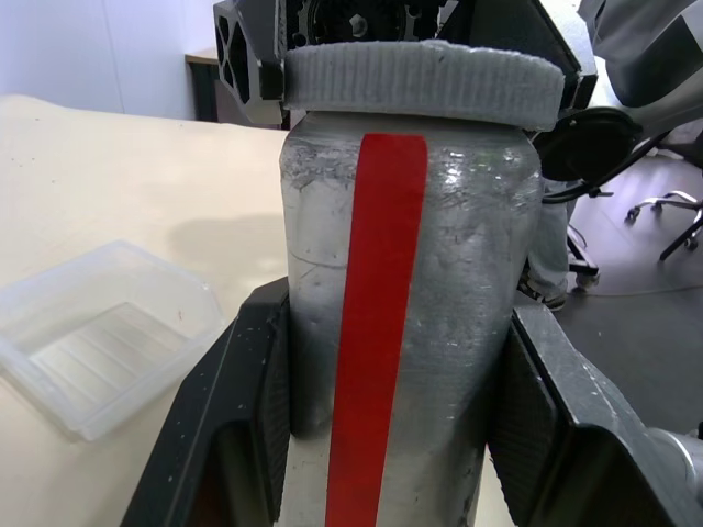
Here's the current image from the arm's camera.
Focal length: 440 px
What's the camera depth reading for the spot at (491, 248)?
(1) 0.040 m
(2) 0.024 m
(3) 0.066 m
(3)

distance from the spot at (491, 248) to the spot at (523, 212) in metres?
0.008 m

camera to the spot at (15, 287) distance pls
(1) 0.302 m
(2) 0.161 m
(1)

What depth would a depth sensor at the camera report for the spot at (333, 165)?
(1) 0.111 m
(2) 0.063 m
(2)

